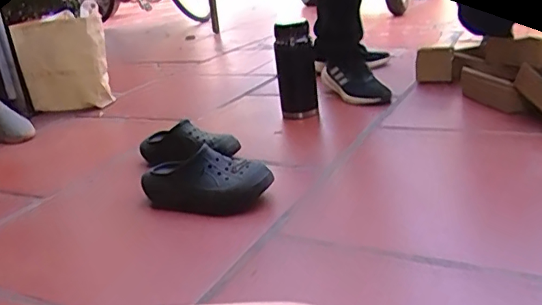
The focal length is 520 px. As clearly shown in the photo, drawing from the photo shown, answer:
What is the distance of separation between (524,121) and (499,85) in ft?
0.339

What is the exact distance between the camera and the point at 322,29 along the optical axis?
5.069 ft

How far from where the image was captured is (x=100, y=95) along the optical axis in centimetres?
179.9

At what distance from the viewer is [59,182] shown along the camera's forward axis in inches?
56.55

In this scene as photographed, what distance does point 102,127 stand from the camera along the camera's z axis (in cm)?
161.9

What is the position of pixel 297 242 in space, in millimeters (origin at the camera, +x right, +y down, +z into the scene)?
(40, 137, 789)

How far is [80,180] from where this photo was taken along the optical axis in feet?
4.716

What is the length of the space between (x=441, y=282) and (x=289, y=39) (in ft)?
2.642

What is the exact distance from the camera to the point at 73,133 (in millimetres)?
1574

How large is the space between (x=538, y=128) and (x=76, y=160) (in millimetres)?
1202

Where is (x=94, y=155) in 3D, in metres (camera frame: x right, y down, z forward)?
(-0.514, 0.009, 1.507)

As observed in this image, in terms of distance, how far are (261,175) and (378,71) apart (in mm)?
1263

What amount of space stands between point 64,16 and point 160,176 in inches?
43.70

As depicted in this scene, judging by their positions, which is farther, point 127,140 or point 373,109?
point 127,140

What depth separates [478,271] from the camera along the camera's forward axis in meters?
0.642

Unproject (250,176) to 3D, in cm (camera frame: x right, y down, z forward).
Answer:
(-3.4, 4.2, 88.5)

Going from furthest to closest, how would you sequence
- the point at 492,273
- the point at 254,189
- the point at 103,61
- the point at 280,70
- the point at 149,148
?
the point at 103,61 > the point at 280,70 > the point at 149,148 > the point at 254,189 > the point at 492,273

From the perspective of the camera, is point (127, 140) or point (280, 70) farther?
point (127, 140)

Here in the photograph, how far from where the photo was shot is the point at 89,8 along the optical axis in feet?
6.065

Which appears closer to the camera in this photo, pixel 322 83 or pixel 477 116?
pixel 477 116

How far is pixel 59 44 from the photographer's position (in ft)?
5.792

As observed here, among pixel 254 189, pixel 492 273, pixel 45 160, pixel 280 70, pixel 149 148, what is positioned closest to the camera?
pixel 492 273

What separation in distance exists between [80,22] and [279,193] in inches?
43.56
